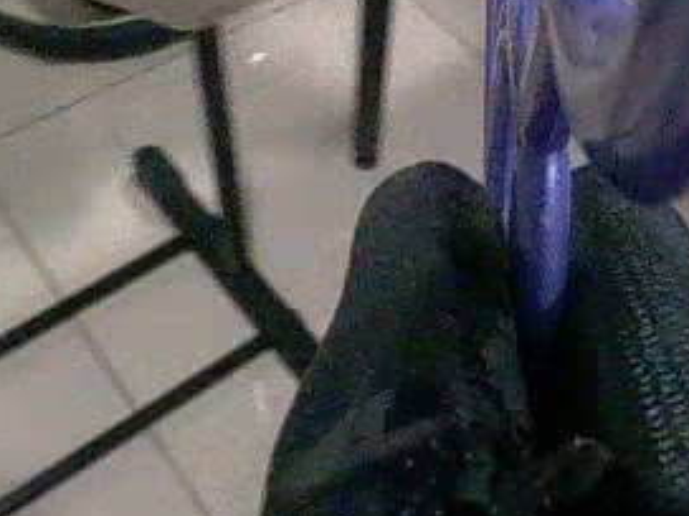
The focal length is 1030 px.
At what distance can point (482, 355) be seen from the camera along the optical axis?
0.217 ft

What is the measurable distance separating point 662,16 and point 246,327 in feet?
2.952

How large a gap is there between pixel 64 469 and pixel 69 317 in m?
0.144

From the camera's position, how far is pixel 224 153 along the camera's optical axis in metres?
0.833

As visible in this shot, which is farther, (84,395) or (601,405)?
(84,395)

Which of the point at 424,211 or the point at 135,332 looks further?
the point at 135,332

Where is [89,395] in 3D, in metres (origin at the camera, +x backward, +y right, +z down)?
(-0.921, -0.215, 0.115)

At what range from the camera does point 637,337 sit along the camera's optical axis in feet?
0.219

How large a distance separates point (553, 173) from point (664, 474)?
0.025 m

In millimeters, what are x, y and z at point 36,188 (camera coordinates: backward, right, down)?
(-1051, -304, -71)

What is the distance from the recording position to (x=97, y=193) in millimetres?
1045

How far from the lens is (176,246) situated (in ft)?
3.264

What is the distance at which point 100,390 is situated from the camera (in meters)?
0.922

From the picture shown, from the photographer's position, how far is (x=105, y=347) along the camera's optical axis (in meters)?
0.942

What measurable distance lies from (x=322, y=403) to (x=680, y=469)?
0.072 feet

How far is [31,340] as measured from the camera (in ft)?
3.119

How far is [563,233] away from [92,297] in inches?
36.60

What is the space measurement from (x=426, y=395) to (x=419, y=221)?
0.018 m

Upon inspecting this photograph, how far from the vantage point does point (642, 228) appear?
7.4cm

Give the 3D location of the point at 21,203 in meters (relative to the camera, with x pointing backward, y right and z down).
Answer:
(-1.042, -0.315, -0.056)
